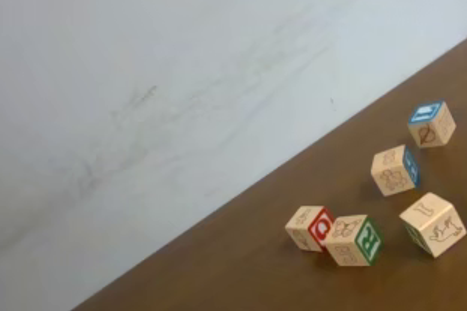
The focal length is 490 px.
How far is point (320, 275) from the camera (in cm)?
41.4
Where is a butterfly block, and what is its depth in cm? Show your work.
Position in the image: (433, 223)
Edge pixels: (416, 201), (450, 245)
Span in the image = sqrt((450 - 416)^2 + (245 - 201)^2) = 56 px
Physical span: about 4.0 cm
Distance from the camera = focal length * physical span / span in the image = 490 * 4.0 / 56 = 35.0 cm
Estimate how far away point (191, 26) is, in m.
0.554
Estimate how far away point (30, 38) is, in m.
0.525
